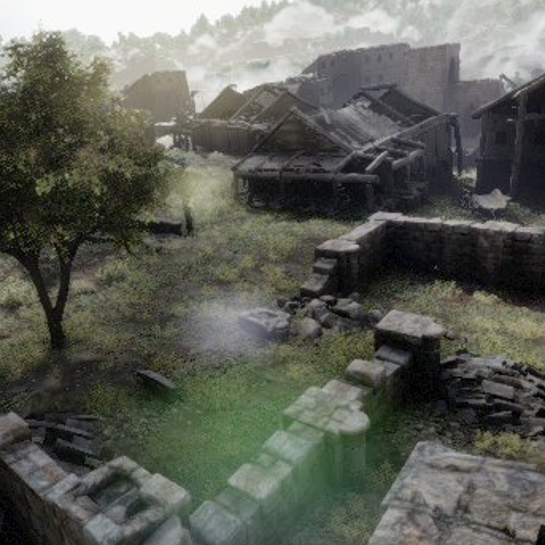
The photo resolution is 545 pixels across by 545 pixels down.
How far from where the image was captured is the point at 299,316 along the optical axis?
1853cm

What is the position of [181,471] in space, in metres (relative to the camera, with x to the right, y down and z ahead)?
(-2.06, 4.40, 11.39)

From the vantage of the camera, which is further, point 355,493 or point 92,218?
point 92,218

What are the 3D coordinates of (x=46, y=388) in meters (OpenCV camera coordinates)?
(-6.42, 3.28, 13.94)

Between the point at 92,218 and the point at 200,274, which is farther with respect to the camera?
the point at 200,274

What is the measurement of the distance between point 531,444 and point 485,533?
11151 mm

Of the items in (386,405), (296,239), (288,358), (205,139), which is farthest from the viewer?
(205,139)

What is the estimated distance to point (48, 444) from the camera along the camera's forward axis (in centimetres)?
1146

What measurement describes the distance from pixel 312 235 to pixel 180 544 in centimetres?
2269

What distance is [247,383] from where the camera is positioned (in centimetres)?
1499

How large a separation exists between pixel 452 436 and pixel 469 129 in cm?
6060

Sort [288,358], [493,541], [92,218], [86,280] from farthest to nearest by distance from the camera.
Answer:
[86,280]
[288,358]
[92,218]
[493,541]

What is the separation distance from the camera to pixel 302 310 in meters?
19.4

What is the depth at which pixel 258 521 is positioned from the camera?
9050 millimetres

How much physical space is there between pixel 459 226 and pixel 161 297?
43.3 feet

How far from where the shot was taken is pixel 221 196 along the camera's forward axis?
39.5 metres

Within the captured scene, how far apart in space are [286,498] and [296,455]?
774 millimetres

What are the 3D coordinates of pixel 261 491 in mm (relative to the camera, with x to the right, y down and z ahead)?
(-242, 3835, 9174)

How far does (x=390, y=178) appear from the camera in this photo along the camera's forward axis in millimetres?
33171

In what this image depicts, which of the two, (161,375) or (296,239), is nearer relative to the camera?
(161,375)

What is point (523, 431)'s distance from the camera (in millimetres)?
13319

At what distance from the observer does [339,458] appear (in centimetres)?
1090

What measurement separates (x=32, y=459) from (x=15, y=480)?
400mm
